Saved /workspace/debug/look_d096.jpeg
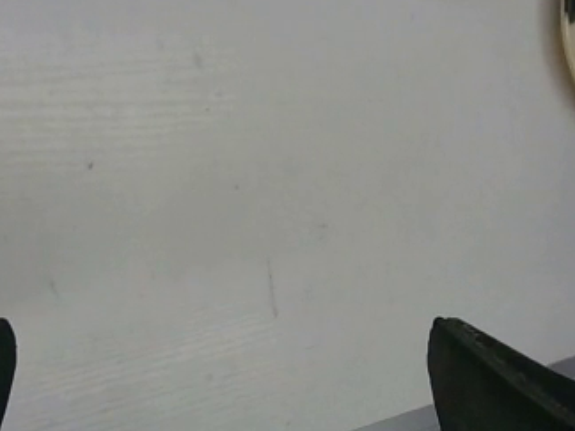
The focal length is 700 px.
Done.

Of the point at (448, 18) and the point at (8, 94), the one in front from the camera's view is the point at (8, 94).
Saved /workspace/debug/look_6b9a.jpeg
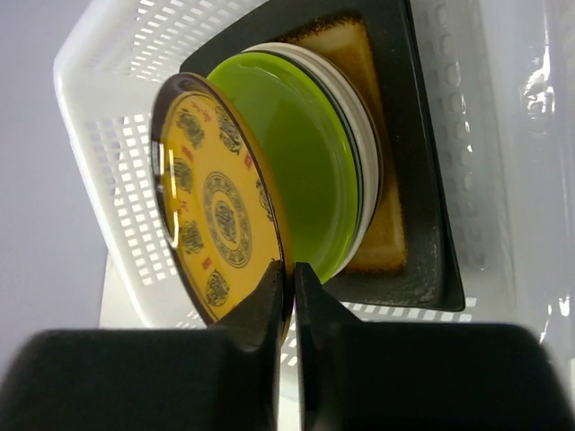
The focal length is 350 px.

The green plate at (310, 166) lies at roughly 18.4 centimeters from the camera.
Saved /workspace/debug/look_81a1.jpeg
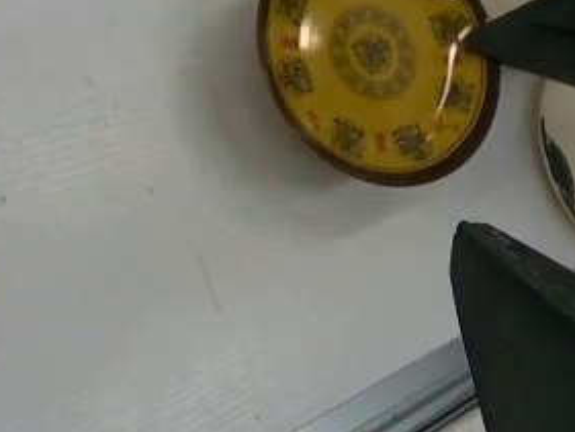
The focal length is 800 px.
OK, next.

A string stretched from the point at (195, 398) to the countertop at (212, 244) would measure 7.8 centimeters.
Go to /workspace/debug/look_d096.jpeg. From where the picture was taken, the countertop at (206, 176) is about 34.6 centimeters away.
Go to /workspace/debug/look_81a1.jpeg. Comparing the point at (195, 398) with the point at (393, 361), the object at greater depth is the point at (393, 361).
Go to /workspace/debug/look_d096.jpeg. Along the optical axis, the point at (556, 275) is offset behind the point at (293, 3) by 9.1 centimeters.
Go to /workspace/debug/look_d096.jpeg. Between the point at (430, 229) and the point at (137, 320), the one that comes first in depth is the point at (137, 320).
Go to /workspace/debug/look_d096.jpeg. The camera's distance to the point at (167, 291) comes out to 33.3 centimeters.
